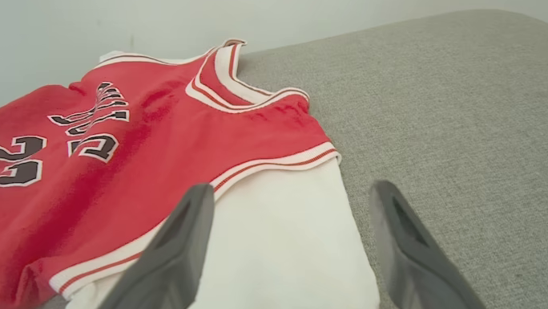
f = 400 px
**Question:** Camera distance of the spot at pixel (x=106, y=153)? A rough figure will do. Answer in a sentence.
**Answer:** The camera is 254 millimeters from the spot at pixel (x=106, y=153).

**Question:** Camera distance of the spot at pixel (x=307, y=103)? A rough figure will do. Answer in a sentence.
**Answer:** The camera is 294 millimeters from the spot at pixel (x=307, y=103).

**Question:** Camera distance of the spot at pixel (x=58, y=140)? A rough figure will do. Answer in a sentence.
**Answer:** The camera is 317 millimeters from the spot at pixel (x=58, y=140).

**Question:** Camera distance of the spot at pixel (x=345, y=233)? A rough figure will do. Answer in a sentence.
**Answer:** The camera is 192 millimeters from the spot at pixel (x=345, y=233).

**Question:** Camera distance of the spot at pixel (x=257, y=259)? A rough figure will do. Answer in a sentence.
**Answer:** The camera is 187 millimeters from the spot at pixel (x=257, y=259).

